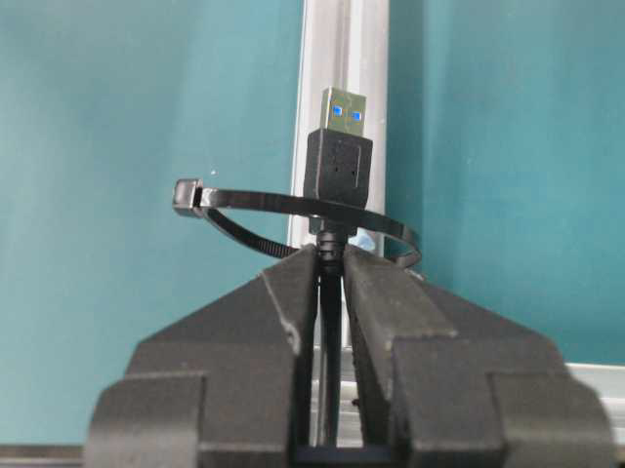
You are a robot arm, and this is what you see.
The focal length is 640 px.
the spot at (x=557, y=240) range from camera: 0.236 metres.
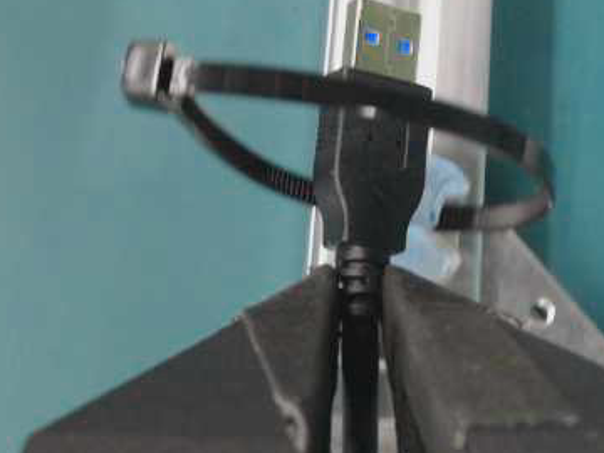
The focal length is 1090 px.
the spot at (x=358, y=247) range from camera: 0.158 metres.
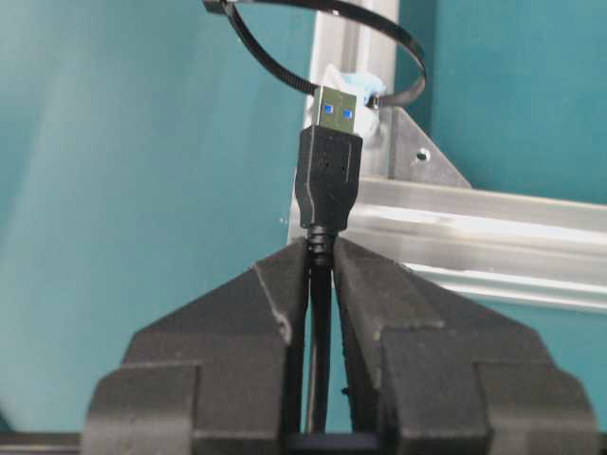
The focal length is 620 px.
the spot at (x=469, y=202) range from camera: 0.202 metres.
